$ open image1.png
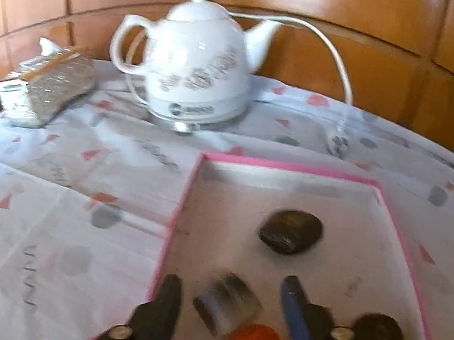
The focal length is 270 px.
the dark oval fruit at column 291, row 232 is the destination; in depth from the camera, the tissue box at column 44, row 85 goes closer
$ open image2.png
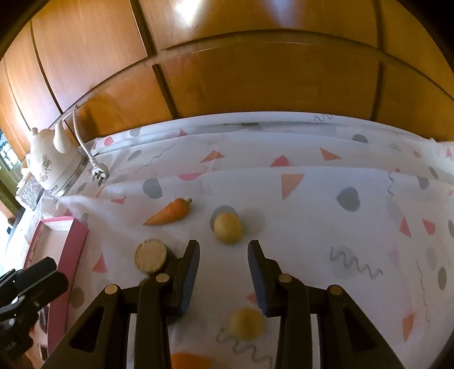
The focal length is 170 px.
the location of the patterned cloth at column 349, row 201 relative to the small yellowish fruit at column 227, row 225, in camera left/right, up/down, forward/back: 128 millimeters right, 19 millimeters up and 1 millimeter back
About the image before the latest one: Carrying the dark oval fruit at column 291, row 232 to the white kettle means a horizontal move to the left in the frame.
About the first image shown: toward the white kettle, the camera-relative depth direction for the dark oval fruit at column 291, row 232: farther
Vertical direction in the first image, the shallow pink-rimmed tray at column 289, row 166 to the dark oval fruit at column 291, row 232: down.
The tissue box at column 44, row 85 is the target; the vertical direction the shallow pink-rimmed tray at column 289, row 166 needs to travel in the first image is up.
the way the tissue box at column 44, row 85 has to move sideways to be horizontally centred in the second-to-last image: right.
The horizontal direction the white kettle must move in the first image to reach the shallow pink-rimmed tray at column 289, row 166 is right.
